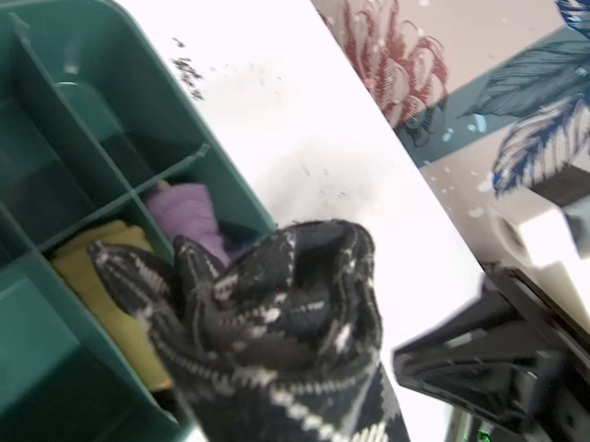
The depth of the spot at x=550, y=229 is 17.6 cm.
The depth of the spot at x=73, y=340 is 23.0 cm.
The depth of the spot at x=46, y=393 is 21.6 cm.
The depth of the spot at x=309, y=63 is 48.7 cm.
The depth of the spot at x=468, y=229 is 67.2 cm.
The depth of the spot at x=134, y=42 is 23.4 cm.
